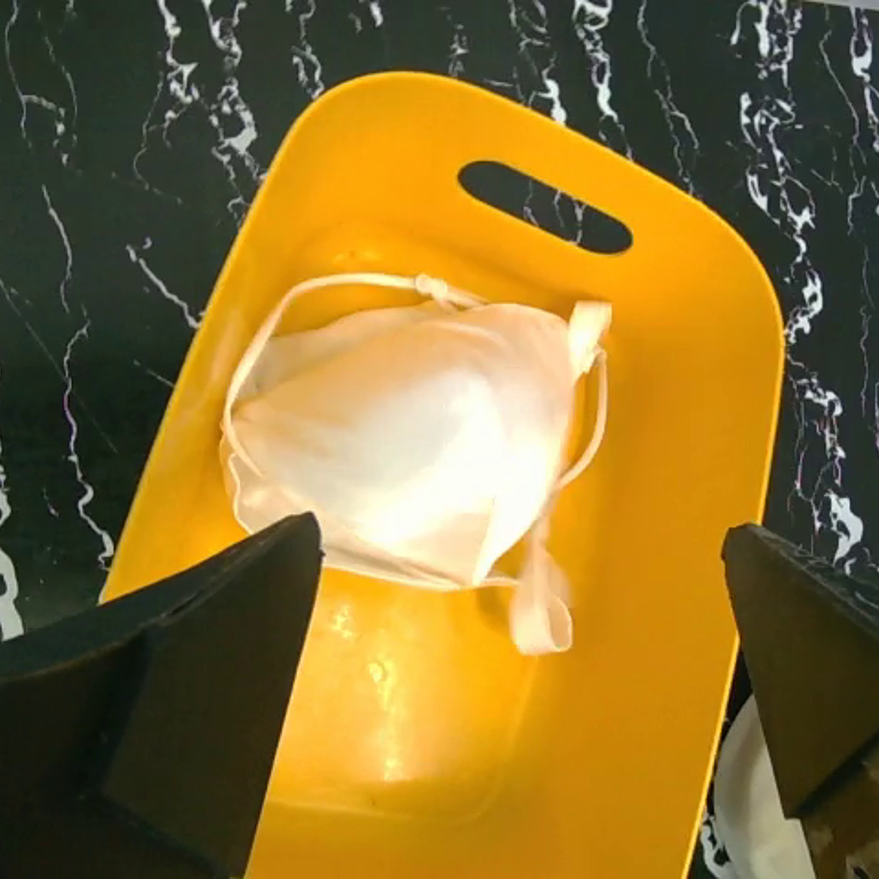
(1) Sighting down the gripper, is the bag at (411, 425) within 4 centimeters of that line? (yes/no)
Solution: no
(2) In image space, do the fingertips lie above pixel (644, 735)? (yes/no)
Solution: yes
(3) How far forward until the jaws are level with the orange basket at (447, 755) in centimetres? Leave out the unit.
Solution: 2.5
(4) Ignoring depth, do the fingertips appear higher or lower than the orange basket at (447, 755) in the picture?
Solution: higher
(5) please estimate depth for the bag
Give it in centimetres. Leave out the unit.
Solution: 27.8
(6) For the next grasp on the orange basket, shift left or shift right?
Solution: left
